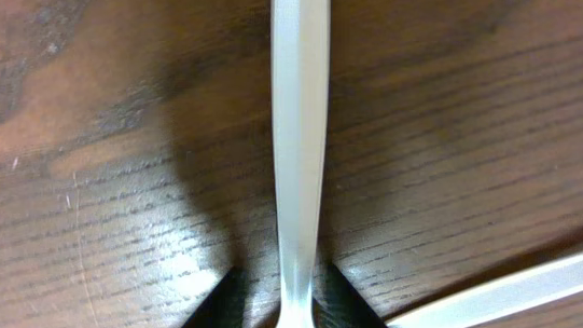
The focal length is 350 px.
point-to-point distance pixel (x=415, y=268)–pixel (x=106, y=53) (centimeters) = 9.1
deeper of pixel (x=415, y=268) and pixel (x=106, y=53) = pixel (x=415, y=268)
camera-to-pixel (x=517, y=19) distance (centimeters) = 7.2
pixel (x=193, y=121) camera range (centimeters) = 7.8
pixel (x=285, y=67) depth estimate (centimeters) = 7.2
